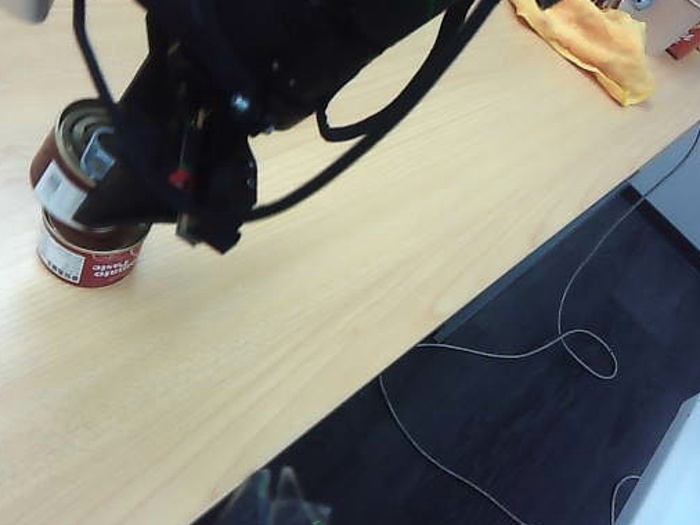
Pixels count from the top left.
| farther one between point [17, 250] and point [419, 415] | point [419, 415] |
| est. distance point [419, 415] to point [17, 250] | 108.3 cm |
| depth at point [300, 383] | 37.5 cm |
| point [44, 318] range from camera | 32.8 cm |
